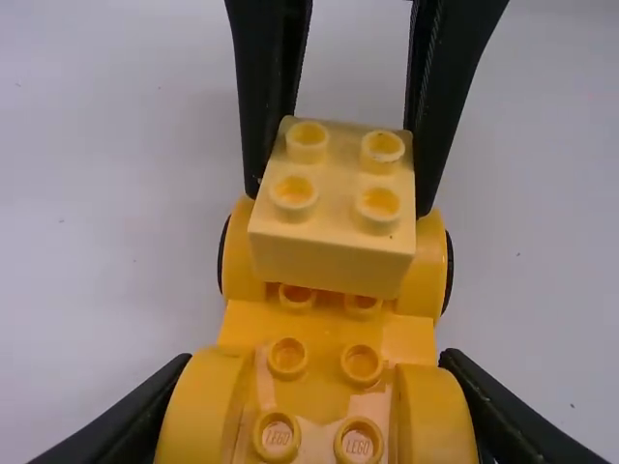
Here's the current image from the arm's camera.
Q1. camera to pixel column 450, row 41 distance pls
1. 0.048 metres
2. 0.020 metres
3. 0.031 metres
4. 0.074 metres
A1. 4

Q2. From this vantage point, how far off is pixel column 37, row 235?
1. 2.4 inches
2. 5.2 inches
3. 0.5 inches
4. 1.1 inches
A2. 2

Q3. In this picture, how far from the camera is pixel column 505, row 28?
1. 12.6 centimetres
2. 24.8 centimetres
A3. 2

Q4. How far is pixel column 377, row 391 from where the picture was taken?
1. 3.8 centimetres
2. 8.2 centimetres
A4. 2

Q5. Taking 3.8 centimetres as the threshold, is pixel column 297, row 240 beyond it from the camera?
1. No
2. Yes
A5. 2

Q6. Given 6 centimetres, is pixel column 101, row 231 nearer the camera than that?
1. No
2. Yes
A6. 1

